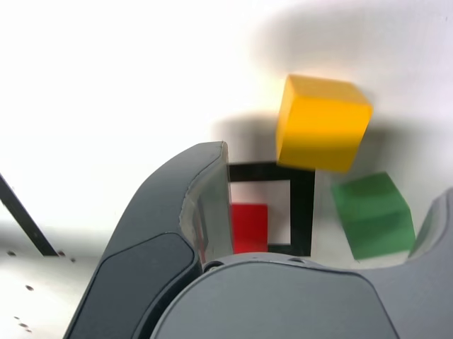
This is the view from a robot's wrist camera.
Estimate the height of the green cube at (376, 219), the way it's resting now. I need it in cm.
4.0 cm
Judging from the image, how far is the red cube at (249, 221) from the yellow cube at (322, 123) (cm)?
10.4 cm
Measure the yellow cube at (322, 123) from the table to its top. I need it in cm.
4.2 cm
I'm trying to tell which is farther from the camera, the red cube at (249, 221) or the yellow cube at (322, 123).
the red cube
